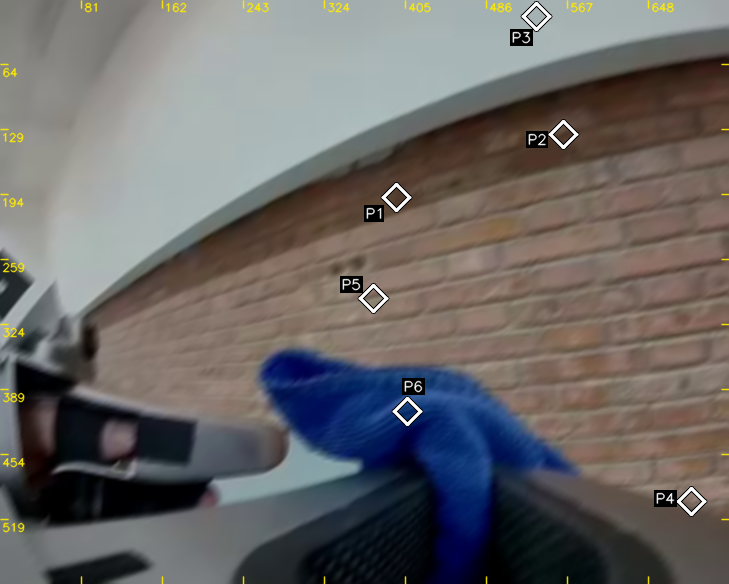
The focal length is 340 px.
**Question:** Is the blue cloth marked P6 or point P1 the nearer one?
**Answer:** blue cloth marked P6

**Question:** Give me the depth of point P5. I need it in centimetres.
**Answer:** 82.7

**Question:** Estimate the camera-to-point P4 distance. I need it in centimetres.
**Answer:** 41.0

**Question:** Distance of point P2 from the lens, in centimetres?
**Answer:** 54.4

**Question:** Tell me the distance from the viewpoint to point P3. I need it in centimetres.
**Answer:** 42.9

